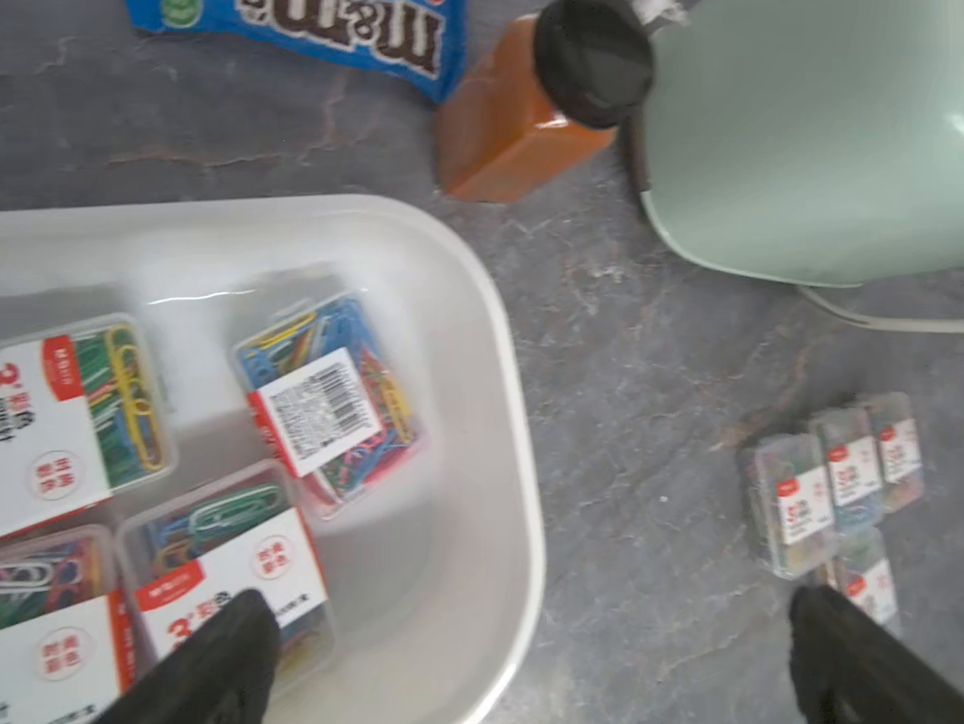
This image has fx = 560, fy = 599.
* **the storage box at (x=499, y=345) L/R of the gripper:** left
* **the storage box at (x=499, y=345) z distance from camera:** 195 mm
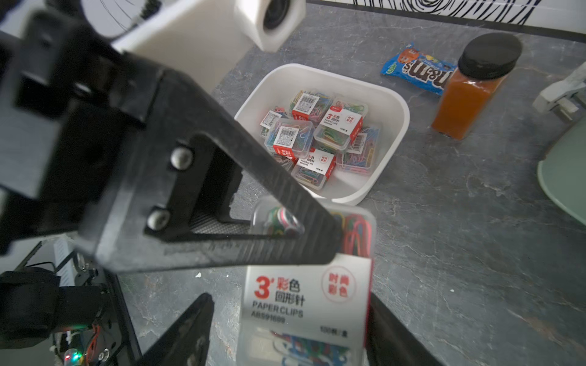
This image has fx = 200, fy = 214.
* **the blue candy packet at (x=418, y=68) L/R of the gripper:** right
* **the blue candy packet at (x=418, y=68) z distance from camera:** 307 mm
